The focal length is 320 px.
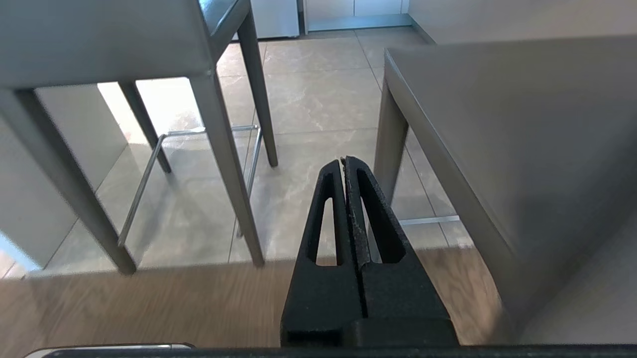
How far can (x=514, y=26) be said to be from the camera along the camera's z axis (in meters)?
1.059

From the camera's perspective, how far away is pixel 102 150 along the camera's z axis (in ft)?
3.722

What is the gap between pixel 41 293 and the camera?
2.656ft

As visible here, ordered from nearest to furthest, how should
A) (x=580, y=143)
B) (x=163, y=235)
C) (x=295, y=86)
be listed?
(x=580, y=143) < (x=163, y=235) < (x=295, y=86)

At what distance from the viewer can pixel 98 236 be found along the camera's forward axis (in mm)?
725

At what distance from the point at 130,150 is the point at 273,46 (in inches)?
45.47

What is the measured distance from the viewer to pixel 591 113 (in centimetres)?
30.6

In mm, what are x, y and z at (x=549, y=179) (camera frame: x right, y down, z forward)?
(175, 0, 242)

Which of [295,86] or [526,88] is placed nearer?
[526,88]

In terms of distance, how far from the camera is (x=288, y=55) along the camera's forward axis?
6.216ft

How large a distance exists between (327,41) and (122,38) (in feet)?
5.794

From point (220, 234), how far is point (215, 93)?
1.694 feet

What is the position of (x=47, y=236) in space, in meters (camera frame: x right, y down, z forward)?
(-0.758, 0.158, 0.877)

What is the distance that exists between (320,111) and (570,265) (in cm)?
132.8

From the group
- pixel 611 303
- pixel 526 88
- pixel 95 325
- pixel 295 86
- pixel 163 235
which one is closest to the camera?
pixel 611 303

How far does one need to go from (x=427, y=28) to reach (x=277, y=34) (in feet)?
3.054

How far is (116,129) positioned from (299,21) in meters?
1.396

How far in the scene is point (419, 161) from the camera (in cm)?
113.9

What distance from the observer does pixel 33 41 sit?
44.8 centimetres

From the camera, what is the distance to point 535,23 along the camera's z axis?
96.3cm

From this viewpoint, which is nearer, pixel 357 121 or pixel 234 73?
pixel 357 121

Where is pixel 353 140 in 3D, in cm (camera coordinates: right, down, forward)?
(12.6, -15.2, 124.5)

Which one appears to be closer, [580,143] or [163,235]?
[580,143]
